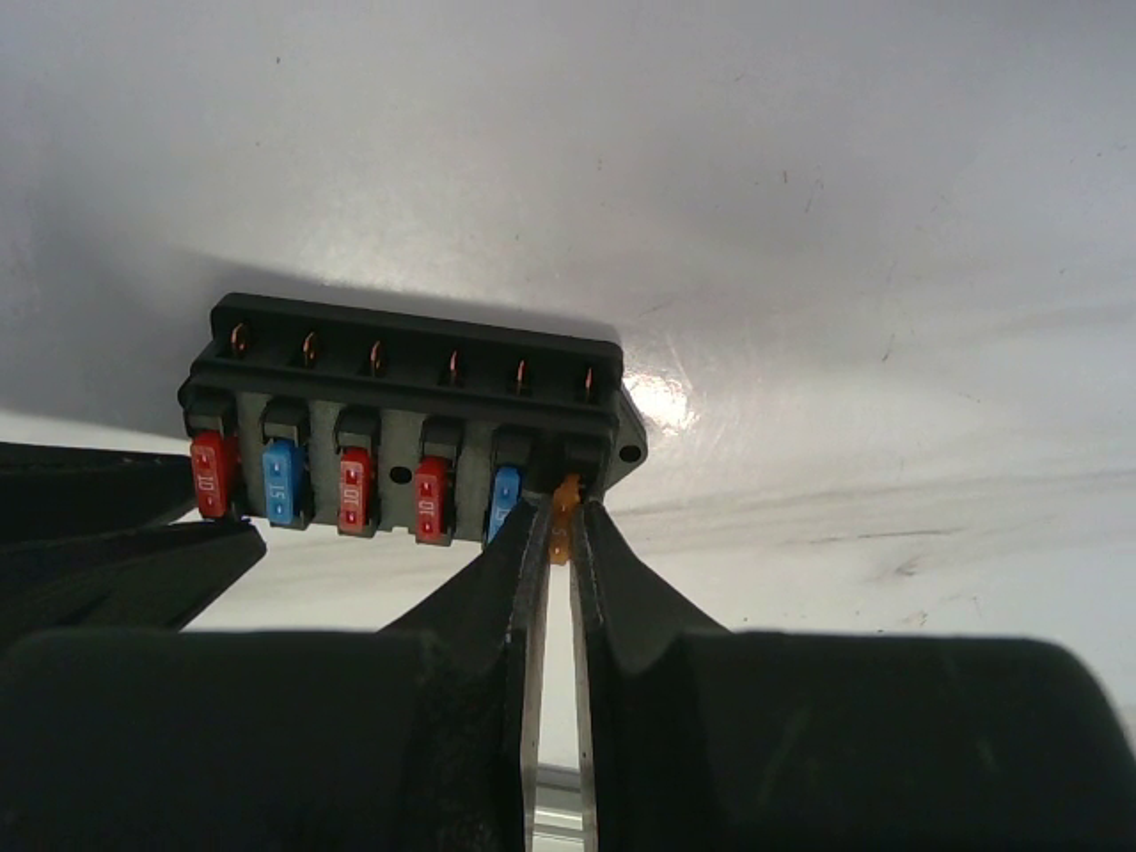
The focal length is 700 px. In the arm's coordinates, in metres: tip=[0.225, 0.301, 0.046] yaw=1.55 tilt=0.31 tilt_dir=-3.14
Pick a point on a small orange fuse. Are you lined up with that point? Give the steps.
Small orange fuse: at (565, 497)
Spot straight below the gripper: (552, 428)
Offset right in the picture ≈ 0.004 m
Offset up in the picture ≈ 0.005 m, ignoring height (the point only appears below the landing spot because of the viewpoint)
Picture right, in the arm's axes = (cos(yaw), sin(yaw)) = (cos(1.55), sin(1.55)) = (0.021, 1.000)
Picture up, in the arm's axes = (-sin(yaw), cos(yaw)) = (-1.000, 0.021)
Move = offset right × picture right + offset up × picture up = 0.004 × (0.021, 1.000) + 0.005 × (-1.000, 0.021) = (-0.005, 0.004) m
Goal = tip + move = (0.225, 0.301) + (-0.005, 0.004) = (0.220, 0.305) m
Distance to move = √((-0.005)² + 0.004²) = 0.006 m
Lined up (within 0.02 m)? 0.006 < 0.02, so yes
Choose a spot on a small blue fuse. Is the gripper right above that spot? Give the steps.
Small blue fuse: at (281, 453)
Spot straight below the gripper: (552, 428)
Offset right in the picture ≈ -0.053 m
Offset up in the picture ≈ 0.017 m, ignoring height (the point only appears below the landing spot because of the viewpoint)
Picture right, in the arm's axes = (cos(yaw), sin(yaw)) = (cos(1.55), sin(1.55)) = (0.021, 1.000)
Picture up, in the arm's axes = (-sin(yaw), cos(yaw)) = (-1.000, 0.021)
Move = offset right × picture right + offset up × picture up = -0.053 × (0.021, 1.000) + 0.017 × (-1.000, 0.021) = (-0.018, -0.053) m
Goal = tip + move = (0.225, 0.301) + (-0.018, -0.053) = (0.207, 0.248) m
Distance to move = √((-0.018)² + (-0.053)²) = 0.056 m
Lined up (within 0.02 m)? 0.056 ≥ 0.02, so no
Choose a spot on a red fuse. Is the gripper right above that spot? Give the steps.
Red fuse: at (215, 457)
Spot straight below the gripper: (552, 428)
Offset right in the picture ≈ -0.067 m
Offset up in the picture ≈ 0.016 m, ignoring height (the point only appears below the landing spot because of the viewpoint)
Picture right, in the arm's axes = (cos(yaw), sin(yaw)) = (cos(1.55), sin(1.55)) = (0.021, 1.000)
Picture up, in the arm's axes = (-sin(yaw), cos(yaw)) = (-1.000, 0.021)
Move = offset right × picture right + offset up × picture up = -0.067 × (0.021, 1.000) + 0.016 × (-1.000, 0.021) = (-0.017, -0.067) m
Goal = tip + move = (0.225, 0.301) + (-0.017, -0.067) = (0.208, 0.234) m
Distance to move = √((-0.017)² + (-0.067)²) = 0.069 m
Lined up (within 0.02 m)? 0.069 ≥ 0.02, so no
